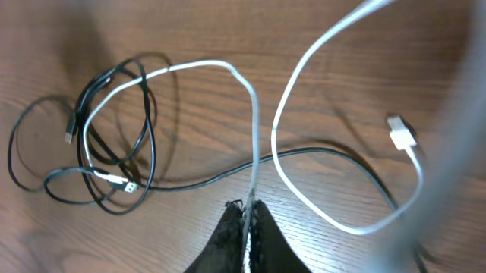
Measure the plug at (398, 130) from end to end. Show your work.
Physical size ≈ 2.8 cm
Endpoints: (391, 116), (407, 147)
Size in pixels = √((407 − 391)² + (147 − 116)²) = 35 px
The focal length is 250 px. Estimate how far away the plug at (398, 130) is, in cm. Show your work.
Distance from the camera = focal length × physical size ÷ size in pixels = 250 × 2.8 ÷ 35 = 20.0 cm
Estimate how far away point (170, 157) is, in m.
0.294
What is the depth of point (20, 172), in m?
0.425
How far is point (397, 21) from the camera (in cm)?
20.3
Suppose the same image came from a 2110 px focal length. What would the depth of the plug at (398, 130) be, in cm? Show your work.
Distance from the camera = focal length × physical size ÷ size in pixels = 2110 × 2.8 ÷ 35 = 168.8 cm
